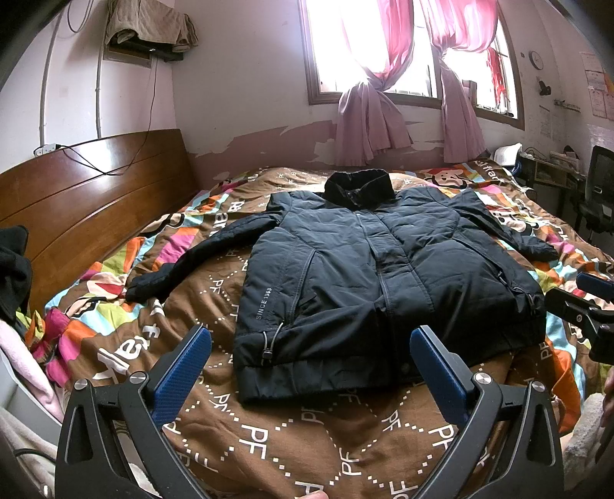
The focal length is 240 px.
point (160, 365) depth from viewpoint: 2.8 inches
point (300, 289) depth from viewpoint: 11.7 inches
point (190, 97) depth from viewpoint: 45.4 inches
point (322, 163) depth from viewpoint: 54.4 inches
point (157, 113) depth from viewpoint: 39.0 inches
